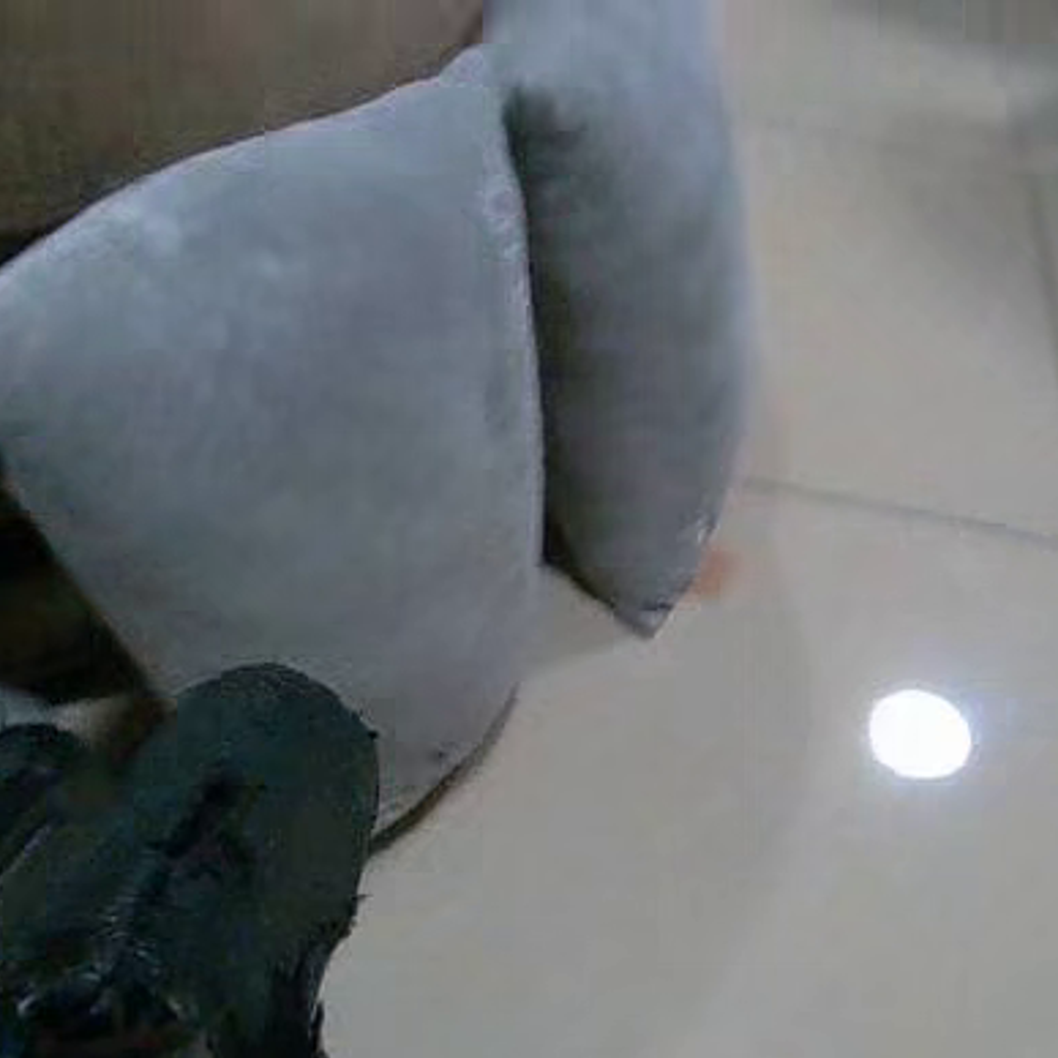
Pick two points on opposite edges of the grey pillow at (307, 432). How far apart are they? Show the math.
Actual size ~ 23.9 cm
Edge pixels: (108, 617), (522, 234)
Size in pixels = sqrt((522 - 108)**2 + (617 - 234)**2) = 564 px
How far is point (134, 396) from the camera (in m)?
0.377
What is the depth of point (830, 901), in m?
0.726
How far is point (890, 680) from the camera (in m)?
0.826
